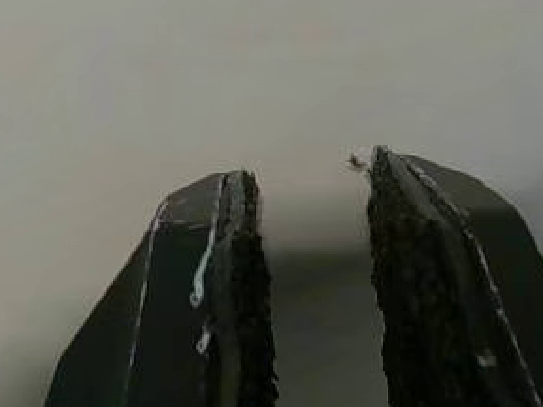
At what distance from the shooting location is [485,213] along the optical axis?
0.257 ft

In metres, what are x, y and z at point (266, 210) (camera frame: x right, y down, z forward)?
(-0.001, 0.001, 0.115)

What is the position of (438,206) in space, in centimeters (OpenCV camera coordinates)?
(1.7, 0.0, 8.2)

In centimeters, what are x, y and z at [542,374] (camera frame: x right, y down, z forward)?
(2.1, 1.3, 6.4)

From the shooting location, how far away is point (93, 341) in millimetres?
71

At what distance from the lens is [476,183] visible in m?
0.09

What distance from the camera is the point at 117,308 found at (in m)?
0.07

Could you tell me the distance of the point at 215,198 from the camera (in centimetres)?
8.7

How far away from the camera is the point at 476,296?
0.230 ft

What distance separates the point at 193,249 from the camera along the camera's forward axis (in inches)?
3.00

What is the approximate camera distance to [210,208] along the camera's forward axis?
8.5 cm

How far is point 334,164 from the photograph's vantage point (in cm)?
11.6
